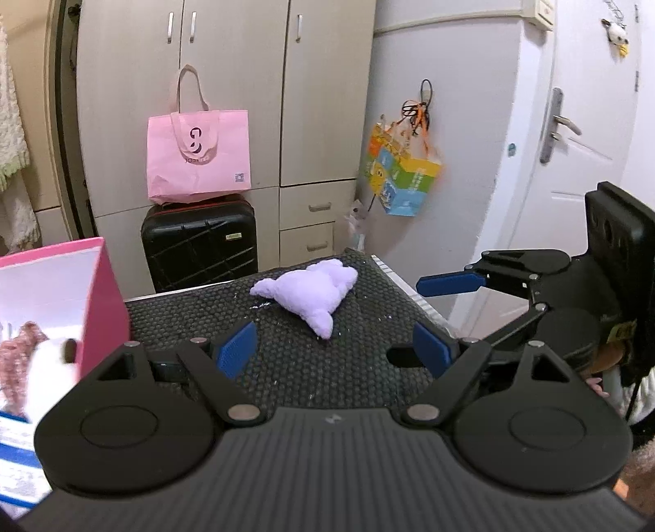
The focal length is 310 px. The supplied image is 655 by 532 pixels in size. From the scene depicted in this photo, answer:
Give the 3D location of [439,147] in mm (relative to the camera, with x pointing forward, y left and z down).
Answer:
(816, -317, -310)

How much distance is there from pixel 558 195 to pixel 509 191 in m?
0.279

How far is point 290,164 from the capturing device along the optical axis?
1.093m

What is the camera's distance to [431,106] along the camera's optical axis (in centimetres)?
81.6

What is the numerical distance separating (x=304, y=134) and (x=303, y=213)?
327 mm

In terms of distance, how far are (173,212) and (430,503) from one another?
3.078ft

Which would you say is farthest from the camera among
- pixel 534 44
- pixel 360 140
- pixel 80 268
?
pixel 360 140

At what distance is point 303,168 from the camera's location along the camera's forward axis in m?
1.123

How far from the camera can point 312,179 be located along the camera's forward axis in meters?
1.168

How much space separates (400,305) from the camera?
14.89 inches

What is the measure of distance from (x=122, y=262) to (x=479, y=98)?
4.148 feet

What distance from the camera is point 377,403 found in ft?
0.838

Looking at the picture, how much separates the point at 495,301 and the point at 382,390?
0.825 metres

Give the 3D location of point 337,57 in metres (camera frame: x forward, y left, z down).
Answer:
(0.946, -0.024, -0.709)

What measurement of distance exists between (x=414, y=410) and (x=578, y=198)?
3.905 ft

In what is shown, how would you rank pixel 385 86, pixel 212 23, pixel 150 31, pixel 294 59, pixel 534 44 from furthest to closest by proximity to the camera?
pixel 385 86
pixel 294 59
pixel 212 23
pixel 150 31
pixel 534 44

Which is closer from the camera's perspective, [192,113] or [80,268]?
[80,268]

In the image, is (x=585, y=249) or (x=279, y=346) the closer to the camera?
(x=279, y=346)

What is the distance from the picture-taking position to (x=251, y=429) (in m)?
0.051

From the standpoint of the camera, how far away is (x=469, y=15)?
57.2 centimetres

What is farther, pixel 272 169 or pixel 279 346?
pixel 272 169

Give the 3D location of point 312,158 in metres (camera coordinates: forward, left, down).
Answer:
(1.120, 0.072, -0.359)

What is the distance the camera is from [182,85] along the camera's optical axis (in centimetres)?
75.9
